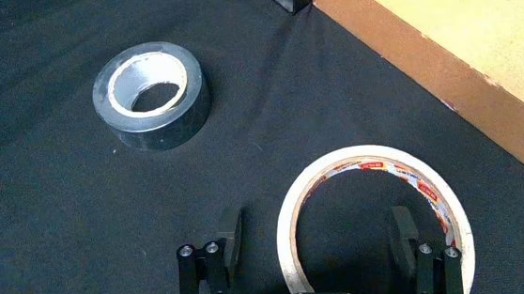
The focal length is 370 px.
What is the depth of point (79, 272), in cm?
17.2
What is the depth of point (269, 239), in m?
0.180
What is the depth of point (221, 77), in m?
0.231
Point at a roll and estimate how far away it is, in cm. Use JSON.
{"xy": [148, 64], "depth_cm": 21.3}
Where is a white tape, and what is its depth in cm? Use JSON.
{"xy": [395, 162], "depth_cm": 19.3}
